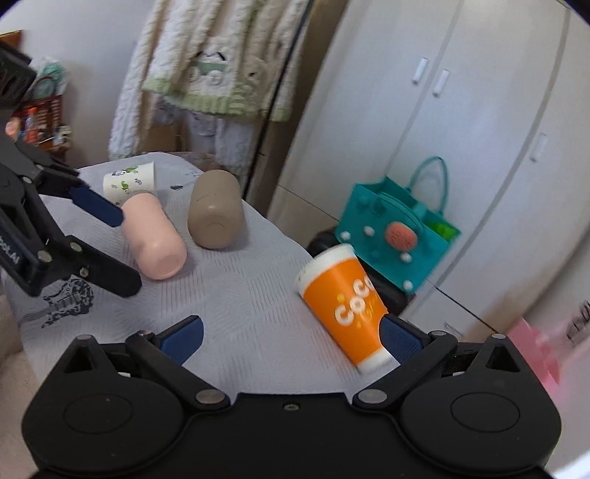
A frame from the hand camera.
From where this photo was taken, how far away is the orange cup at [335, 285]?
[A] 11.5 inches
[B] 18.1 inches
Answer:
[A] 11.5 inches
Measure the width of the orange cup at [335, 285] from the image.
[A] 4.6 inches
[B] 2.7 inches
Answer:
[B] 2.7 inches
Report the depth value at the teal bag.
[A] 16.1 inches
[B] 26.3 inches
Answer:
[B] 26.3 inches
